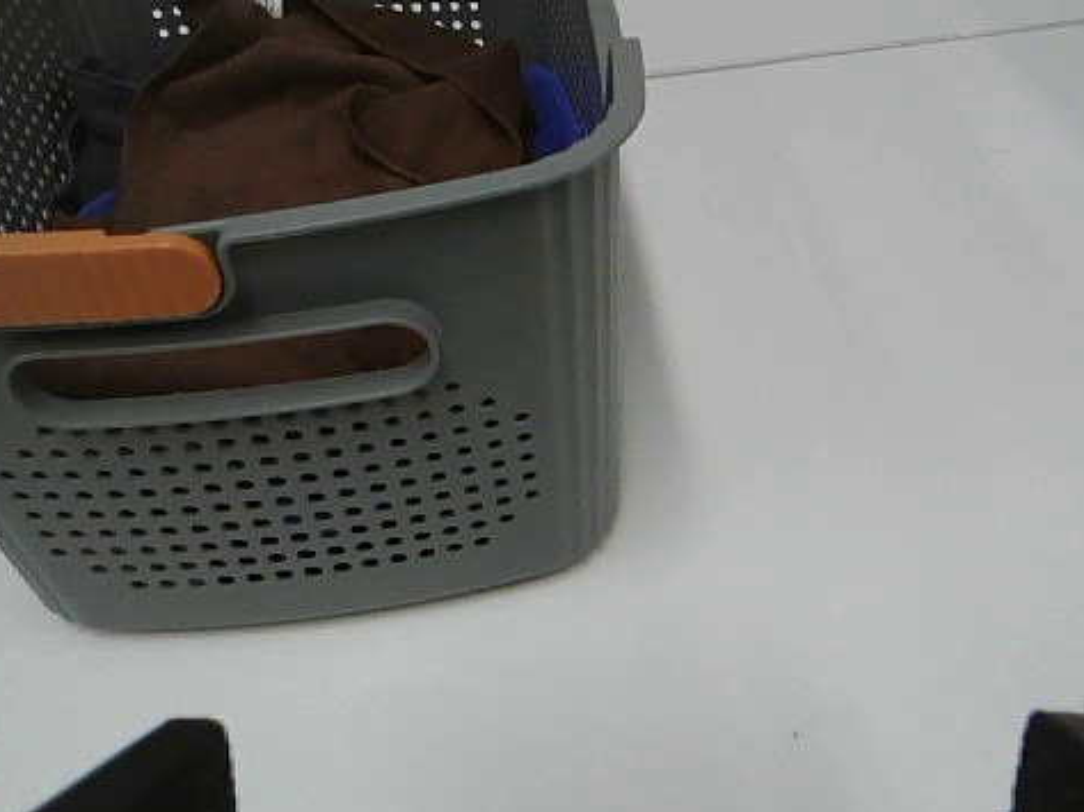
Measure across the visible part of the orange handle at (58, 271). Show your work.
Physical size ≈ 2.3 cm
Edges: (57, 231), (60, 323)
Apparent size = √((60 − 57)² + (323 − 231)²) = 92 px
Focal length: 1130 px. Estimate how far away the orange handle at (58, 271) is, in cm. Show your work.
Depth = focal length × physical size ÷ apparent size = 1130 × 2.3 ÷ 92 = 28.2 cm
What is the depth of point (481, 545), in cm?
41.8
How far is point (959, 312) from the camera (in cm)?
54.9
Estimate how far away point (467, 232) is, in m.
0.30
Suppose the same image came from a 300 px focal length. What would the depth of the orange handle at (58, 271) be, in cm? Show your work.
Depth = focal length × physical size ÷ apparent size = 300 × 2.3 ÷ 92 = 7.5 cm
